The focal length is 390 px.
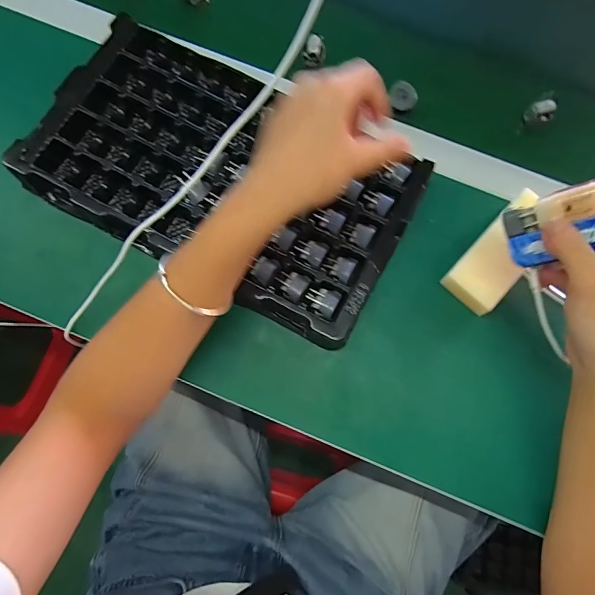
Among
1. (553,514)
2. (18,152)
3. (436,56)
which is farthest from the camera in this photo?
(436,56)

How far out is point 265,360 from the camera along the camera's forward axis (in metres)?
0.37

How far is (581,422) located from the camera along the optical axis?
0.28m

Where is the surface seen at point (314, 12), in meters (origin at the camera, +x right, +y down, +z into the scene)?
(0.009, -0.149, 0.214)

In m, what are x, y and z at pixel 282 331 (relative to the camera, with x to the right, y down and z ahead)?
(-0.014, 0.033, 0.368)

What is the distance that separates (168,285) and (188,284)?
0.01 meters

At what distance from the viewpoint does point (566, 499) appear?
0.29 m

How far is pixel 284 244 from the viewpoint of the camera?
1.204 ft

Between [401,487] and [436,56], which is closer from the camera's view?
[401,487]

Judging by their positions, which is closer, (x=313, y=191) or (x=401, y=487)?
(x=313, y=191)

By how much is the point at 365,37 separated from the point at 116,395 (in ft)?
2.27

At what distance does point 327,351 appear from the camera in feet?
1.20

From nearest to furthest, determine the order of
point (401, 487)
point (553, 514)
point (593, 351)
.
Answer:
1. point (593, 351)
2. point (553, 514)
3. point (401, 487)

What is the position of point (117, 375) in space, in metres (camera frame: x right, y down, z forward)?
(-0.137, 0.061, 0.301)

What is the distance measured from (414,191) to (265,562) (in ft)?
1.40

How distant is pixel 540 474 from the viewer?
12.54 inches

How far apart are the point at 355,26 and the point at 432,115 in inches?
7.87

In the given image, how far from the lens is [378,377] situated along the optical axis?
1.186 feet

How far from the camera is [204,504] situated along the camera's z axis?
426mm

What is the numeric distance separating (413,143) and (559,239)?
17.2 cm

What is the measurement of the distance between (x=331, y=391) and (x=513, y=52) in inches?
26.25

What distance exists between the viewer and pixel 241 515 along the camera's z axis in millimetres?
432
